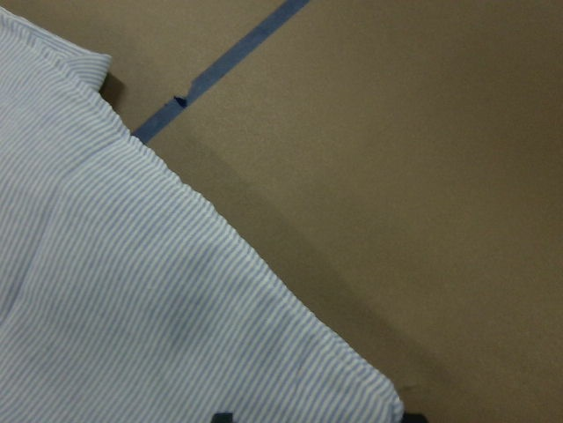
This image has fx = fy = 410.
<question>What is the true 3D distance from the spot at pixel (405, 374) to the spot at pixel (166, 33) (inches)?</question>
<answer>about 7.9in</answer>
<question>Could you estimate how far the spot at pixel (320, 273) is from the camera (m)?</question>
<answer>about 0.167m</answer>
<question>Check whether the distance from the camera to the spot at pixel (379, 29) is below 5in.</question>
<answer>no</answer>
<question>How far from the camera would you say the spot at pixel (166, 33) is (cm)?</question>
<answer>about 21.8cm</answer>
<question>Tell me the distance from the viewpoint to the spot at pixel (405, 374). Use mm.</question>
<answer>about 152mm</answer>
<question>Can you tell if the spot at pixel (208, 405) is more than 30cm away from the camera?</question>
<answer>no</answer>
